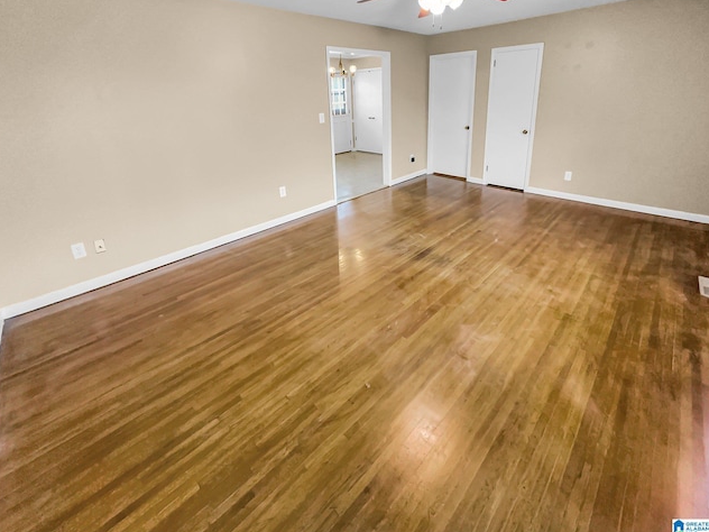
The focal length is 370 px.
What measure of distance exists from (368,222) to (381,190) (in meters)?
1.67

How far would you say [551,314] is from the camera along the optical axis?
2.79 metres

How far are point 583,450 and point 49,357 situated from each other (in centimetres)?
329

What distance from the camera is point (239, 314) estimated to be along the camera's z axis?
117 inches

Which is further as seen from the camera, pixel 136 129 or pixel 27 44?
pixel 136 129

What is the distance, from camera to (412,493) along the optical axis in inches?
62.3

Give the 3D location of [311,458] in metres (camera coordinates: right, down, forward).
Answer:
(-0.20, 0.91, 1.76)

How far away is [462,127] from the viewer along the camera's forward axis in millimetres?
6483

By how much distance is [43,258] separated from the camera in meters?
3.13

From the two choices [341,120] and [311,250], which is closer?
[311,250]

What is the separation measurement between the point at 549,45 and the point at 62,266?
6243 millimetres

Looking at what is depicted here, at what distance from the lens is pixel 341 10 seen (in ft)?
14.1

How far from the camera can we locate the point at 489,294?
308 cm

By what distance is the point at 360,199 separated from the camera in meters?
5.90

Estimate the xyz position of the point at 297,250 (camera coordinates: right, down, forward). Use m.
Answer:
(-0.63, -0.17, 4.12)

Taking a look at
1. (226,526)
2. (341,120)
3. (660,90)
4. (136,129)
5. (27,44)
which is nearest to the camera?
(226,526)

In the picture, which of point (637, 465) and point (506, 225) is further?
point (506, 225)

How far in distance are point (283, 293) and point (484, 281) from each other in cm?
177

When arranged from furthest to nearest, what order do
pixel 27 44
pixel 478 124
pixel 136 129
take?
pixel 478 124 > pixel 136 129 > pixel 27 44

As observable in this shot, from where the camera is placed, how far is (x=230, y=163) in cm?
420

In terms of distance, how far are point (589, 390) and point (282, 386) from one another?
1.75 metres

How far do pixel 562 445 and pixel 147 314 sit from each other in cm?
299

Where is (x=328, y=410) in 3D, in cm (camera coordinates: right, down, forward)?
(-14, 78, 202)
